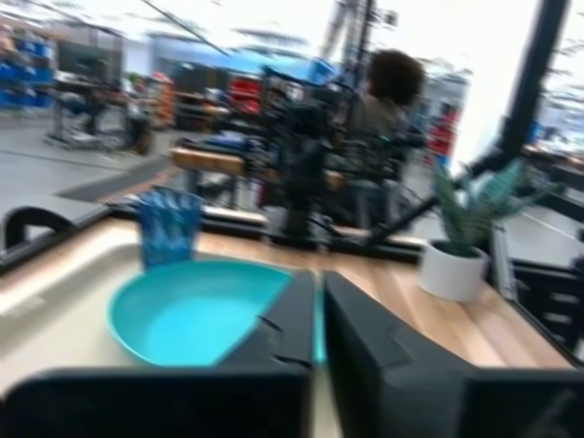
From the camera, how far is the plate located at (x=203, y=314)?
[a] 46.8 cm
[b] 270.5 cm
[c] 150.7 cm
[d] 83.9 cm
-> a
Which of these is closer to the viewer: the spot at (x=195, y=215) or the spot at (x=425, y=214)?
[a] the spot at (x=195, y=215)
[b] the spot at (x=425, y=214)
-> a
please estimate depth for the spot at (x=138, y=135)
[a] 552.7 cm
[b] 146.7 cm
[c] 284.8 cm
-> a
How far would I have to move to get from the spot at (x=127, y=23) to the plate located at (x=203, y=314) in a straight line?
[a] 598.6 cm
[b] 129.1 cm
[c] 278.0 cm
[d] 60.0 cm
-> a
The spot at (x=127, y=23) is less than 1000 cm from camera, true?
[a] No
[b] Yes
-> b
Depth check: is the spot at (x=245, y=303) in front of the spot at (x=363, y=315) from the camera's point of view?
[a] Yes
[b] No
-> b
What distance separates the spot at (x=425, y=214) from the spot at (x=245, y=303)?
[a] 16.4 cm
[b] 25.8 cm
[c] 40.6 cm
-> c
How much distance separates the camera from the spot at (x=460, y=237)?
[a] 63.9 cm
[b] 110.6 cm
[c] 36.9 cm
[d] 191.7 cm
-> a
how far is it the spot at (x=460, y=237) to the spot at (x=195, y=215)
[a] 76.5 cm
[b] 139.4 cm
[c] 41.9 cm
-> c
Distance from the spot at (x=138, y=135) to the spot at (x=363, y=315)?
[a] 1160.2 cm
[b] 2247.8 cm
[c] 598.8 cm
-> c
